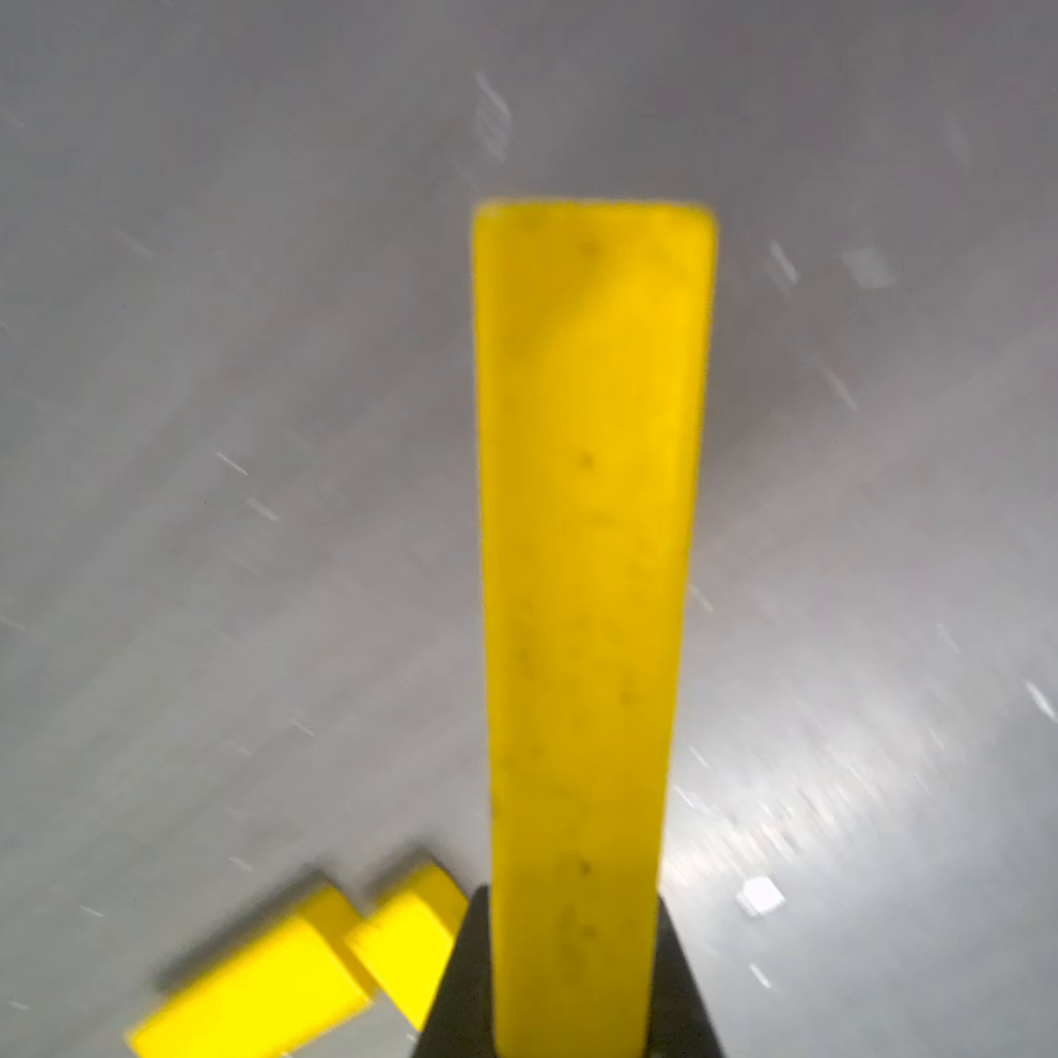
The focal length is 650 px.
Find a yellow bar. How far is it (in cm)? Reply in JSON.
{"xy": [291, 983], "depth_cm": 19.2}
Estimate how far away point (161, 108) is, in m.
0.158
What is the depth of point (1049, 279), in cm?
12.7
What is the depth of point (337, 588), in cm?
17.6
